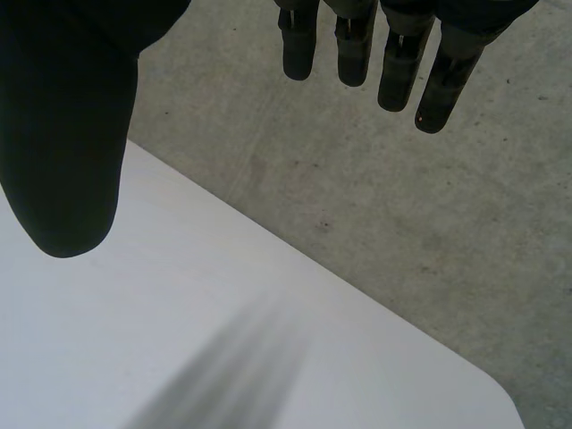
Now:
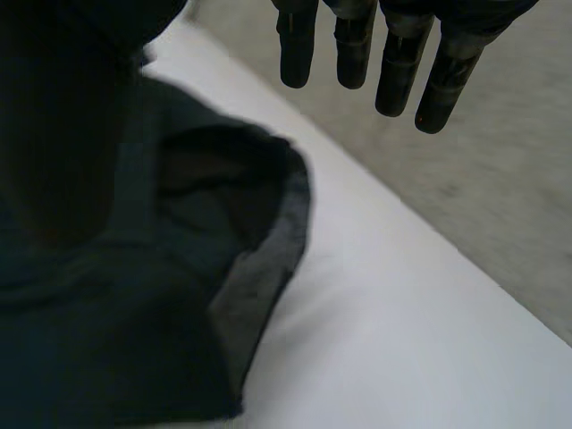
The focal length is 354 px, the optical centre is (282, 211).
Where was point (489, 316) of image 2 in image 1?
[370, 337]
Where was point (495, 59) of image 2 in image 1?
[338, 114]
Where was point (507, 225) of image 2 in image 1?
[373, 250]
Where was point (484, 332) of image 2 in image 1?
[367, 355]
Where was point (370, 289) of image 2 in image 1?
[263, 351]
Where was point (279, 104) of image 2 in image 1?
[155, 164]
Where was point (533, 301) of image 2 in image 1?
[403, 309]
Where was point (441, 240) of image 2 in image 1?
[325, 272]
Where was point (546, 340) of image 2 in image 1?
[417, 341]
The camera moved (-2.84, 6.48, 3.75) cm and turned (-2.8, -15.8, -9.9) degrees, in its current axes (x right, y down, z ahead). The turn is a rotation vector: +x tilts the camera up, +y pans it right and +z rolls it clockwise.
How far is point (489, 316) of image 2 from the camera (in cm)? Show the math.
Match in image 1: (370, 337)
Lens distortion: small
Corrected for the turn = (370, 337) rotated by (2.8, 15.8, 9.9) degrees = (456, 353)
Disparity in y = 353 - 316 = 37 px
Pixels from centre = 353 - 211 = 142 px
Depth = (focal length * move down - pixels from centre * move ahead) / disparity = (354 * 6.48 - 142 * 3.75) / 37 = (2293.92 - 532.5) / 37 = 1761.42 / 37 = 47.6 cm
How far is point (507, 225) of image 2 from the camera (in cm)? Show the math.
Match in image 1: (373, 250)
Lens distortion: small
Corrected for the turn = (373, 250) rotated by (2.8, 15.8, 9.9) degrees = (479, 262)
Disparity in y = 262 - 225 = 37 px
Pixels from centre = 262 - 211 = 51 px
Depth = (focal length * move down - pixels from centre * move ahead) / disparity = (354 * 6.48 - 51 * 3.75) / 37 = (2293.92 - 191.25) / 37 = 2102.67 / 37 = 56.8 cm
